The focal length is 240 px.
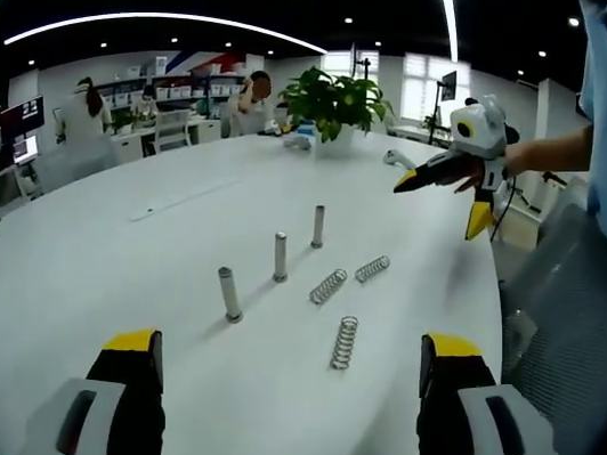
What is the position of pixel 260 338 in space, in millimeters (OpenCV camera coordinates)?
(-38, 99, 196)

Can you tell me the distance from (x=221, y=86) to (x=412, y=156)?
593.0cm

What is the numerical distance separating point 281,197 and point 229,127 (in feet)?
5.149

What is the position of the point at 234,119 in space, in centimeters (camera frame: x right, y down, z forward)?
(-48.8, -77.3, 154.6)

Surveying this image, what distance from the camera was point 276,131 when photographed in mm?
1259

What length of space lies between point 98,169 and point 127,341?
3.806ft

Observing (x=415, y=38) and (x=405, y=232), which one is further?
(x=415, y=38)

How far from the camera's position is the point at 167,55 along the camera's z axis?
13.021 feet

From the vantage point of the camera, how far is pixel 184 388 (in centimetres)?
14.1

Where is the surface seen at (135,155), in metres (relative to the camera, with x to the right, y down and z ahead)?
(-1.976, -0.847, 2.245)

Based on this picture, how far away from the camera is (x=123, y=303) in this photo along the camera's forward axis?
0.666 ft

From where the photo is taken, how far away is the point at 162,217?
1.267 feet

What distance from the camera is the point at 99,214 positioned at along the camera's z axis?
0.380 m

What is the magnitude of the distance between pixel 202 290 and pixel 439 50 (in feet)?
19.885

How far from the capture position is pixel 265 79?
1486 millimetres

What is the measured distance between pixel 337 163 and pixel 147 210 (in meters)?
0.577

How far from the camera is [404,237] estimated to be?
14.33 inches

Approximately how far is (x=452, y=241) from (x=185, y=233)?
442 mm

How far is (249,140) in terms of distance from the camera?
113.8cm

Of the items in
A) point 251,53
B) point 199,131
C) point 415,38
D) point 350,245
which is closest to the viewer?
point 350,245

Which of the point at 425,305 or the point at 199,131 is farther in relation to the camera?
the point at 199,131

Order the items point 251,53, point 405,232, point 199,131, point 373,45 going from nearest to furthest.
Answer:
point 405,232 < point 199,131 < point 373,45 < point 251,53

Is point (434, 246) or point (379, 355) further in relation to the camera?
point (434, 246)
